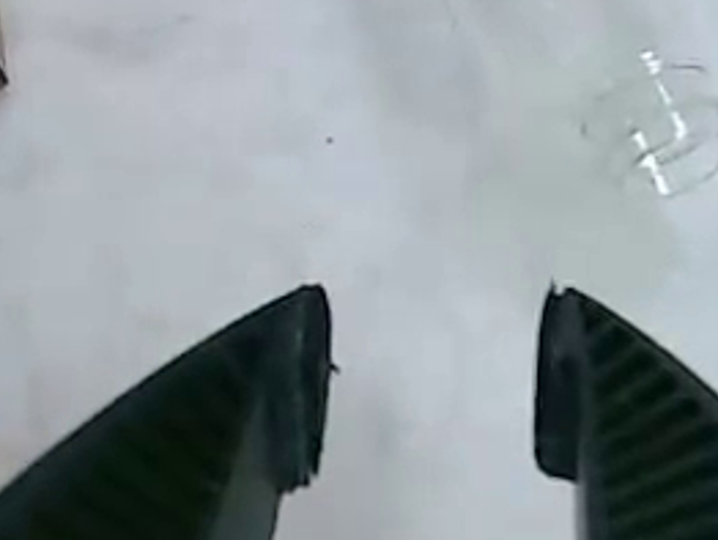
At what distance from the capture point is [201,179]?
0.21 metres

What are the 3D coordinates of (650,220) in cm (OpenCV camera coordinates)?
(4.6, -0.8, 19.3)

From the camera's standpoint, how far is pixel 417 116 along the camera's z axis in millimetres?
207

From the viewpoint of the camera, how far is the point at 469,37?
0.692 ft

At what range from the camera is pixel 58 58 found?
223 mm

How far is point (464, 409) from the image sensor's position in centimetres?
18.6

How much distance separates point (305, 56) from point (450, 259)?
4.7 cm

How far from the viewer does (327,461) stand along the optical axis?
18.7 cm

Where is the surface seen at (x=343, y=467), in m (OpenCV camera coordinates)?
(-0.002, 0.029, 0.186)

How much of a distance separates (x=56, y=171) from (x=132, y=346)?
0.04 metres

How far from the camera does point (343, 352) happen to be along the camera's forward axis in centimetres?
19.3

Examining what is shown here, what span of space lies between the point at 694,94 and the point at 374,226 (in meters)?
0.06

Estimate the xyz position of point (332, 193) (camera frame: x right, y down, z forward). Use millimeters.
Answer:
(-4, -13, 204)

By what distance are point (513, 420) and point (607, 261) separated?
0.095ft

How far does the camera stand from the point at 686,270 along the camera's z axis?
189 millimetres

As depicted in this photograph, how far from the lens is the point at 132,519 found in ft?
0.33

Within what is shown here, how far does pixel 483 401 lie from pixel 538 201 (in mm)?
34

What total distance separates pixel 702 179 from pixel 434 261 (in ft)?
0.15
